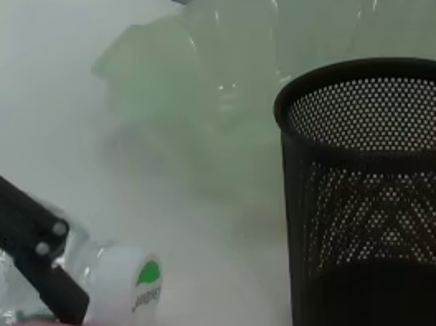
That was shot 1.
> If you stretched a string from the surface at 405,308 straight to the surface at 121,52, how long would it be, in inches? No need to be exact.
11 inches
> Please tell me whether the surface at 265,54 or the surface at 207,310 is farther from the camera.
The surface at 265,54
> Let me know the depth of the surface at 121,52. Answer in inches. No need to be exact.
23 inches
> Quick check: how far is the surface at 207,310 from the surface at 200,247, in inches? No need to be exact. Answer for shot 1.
2 inches
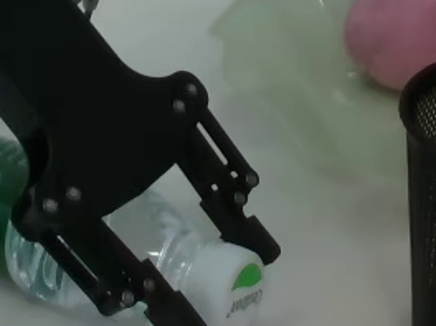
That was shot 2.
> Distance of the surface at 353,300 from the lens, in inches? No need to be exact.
17 inches
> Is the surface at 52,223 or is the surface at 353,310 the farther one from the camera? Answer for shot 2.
The surface at 353,310
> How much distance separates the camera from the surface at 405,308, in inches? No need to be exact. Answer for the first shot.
15 inches
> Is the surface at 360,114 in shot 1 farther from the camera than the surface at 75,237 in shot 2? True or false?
True
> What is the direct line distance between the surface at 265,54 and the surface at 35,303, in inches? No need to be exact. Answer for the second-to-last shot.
11 inches
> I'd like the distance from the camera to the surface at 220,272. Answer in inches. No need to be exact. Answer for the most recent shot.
15 inches
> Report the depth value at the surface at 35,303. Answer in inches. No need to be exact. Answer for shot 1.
16 inches
